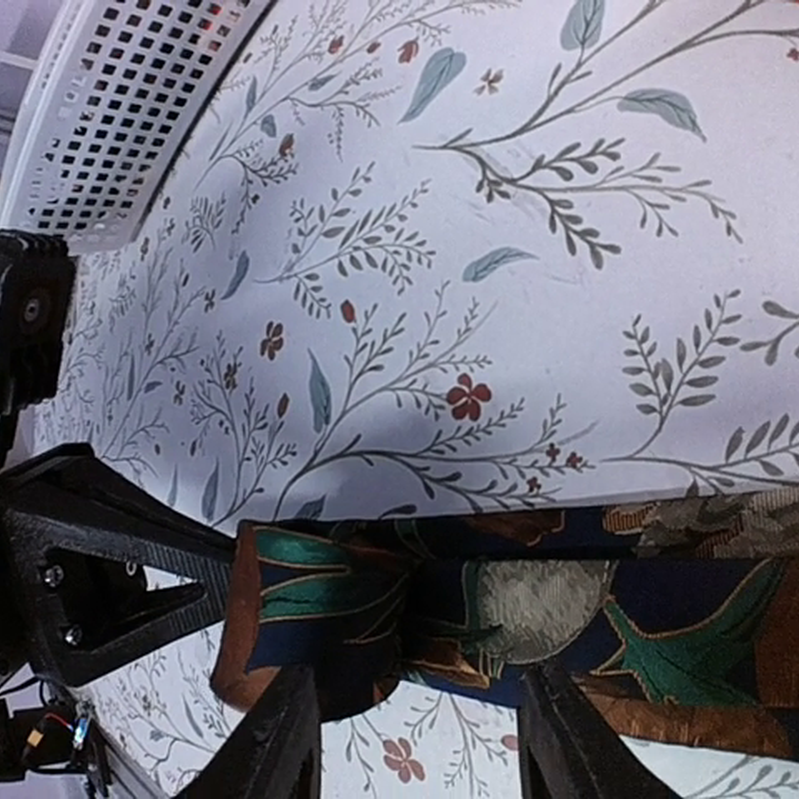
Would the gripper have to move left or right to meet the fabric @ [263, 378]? Left
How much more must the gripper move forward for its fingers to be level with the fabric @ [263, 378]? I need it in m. 0.152 meters
